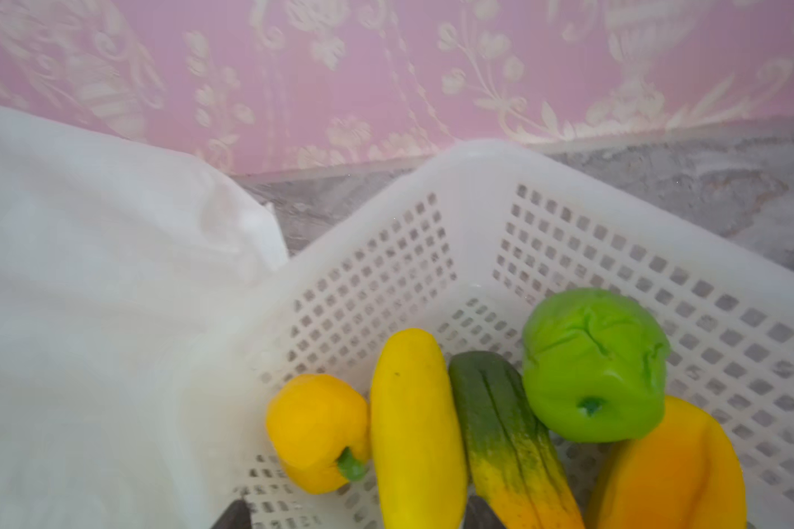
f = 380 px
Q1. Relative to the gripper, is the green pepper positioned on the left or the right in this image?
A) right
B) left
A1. A

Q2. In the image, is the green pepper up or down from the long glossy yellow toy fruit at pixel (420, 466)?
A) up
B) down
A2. A

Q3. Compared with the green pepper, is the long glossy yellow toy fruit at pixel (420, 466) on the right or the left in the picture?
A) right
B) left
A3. B

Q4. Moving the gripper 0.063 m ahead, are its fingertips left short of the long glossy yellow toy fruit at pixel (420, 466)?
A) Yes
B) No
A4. A

